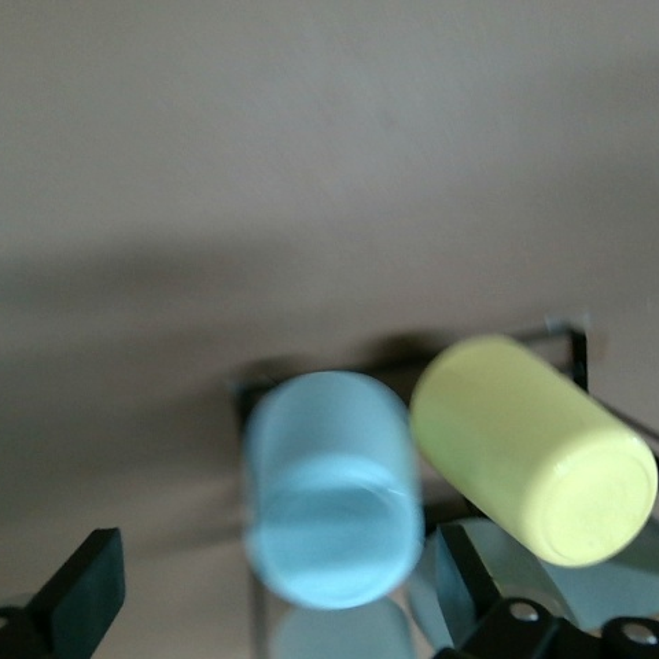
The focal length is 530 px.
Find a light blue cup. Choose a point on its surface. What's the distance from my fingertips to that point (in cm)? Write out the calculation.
Where the fingertips would meet: pixel (282, 536), depth ≈ 16.4 cm
Light blue cup: pixel (334, 536), depth ≈ 17.7 cm
Ahead = object depth − fingertip depth = 17.7 − 16.4 = 1.3 cm
Right of the fingertips ≈ 1.6 cm
Down from the fingertips ≈ 0.5 cm
Total distance = √(ahead² + right² + down²) = √(1.3² + 1.6² + 0.5²) = 2.1 cm
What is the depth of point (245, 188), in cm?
29.9
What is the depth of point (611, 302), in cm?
35.3
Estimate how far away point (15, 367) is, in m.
0.305
